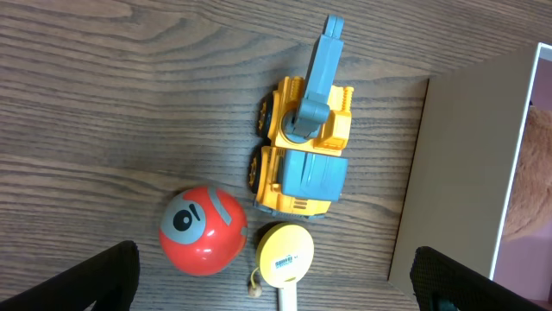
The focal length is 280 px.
axial distance tip to the brown plush near x=530, y=210 (inches) = 3.1
